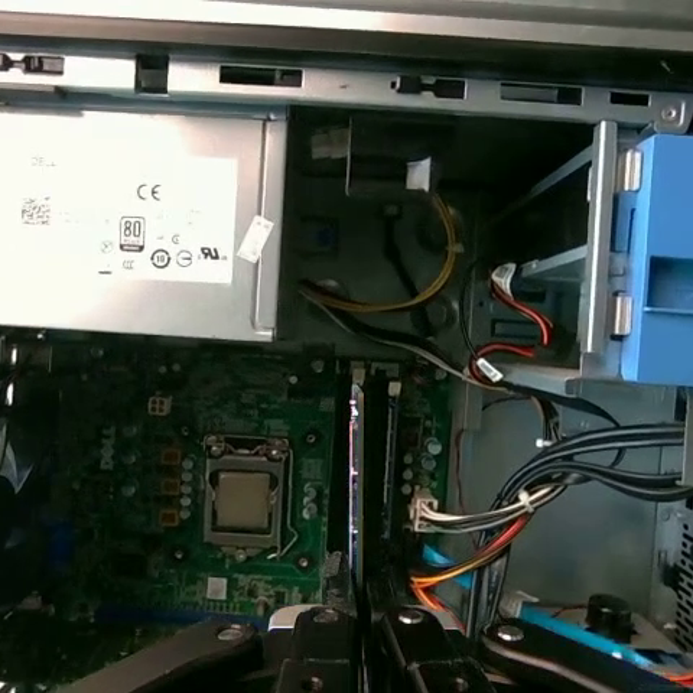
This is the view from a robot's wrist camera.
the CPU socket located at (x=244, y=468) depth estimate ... 33.6 cm.
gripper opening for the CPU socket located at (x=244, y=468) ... 4.7 cm.
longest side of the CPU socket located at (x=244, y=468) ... 6.5 cm.
